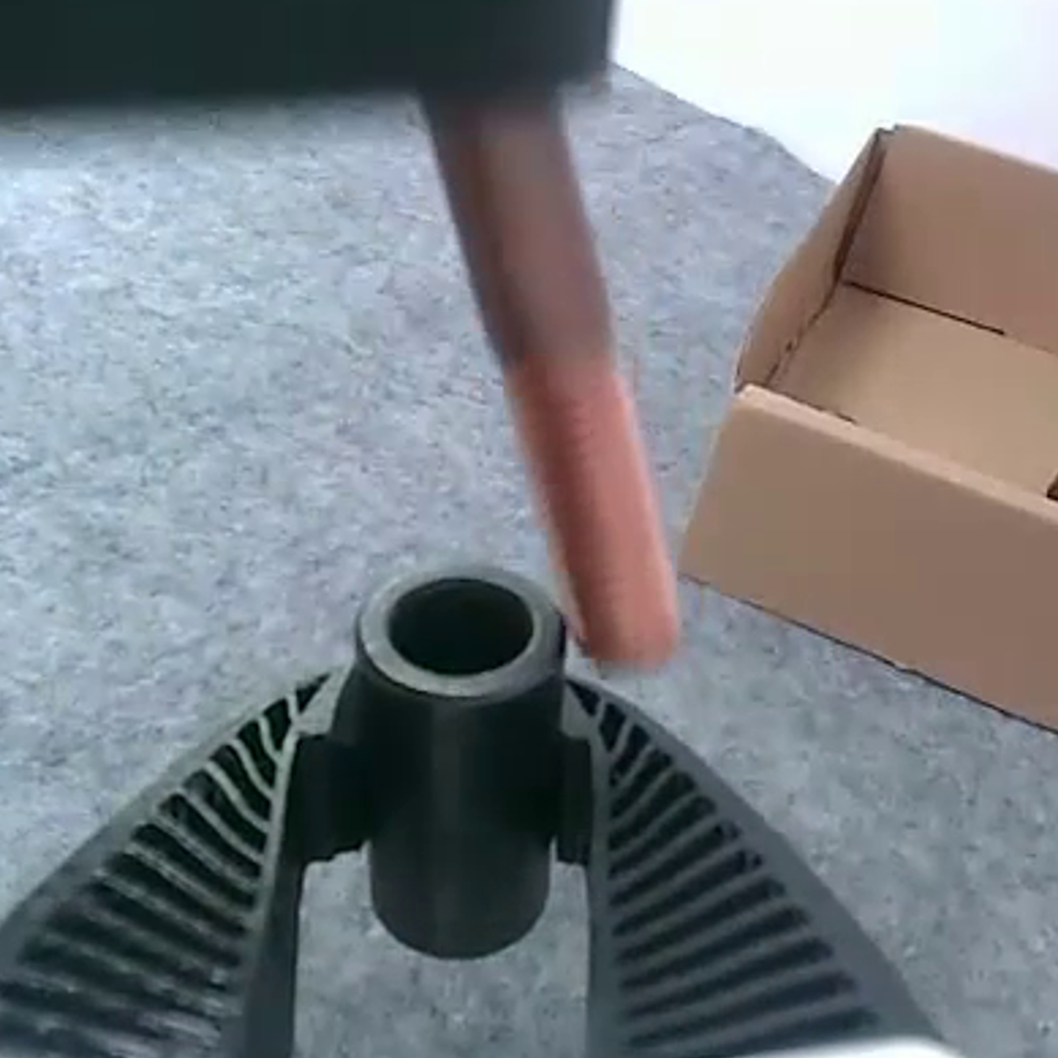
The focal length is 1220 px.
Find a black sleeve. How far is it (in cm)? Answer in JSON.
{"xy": [455, 760], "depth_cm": 11.4}
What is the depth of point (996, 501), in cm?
29.3
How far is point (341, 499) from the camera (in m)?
0.354
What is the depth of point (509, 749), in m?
0.115
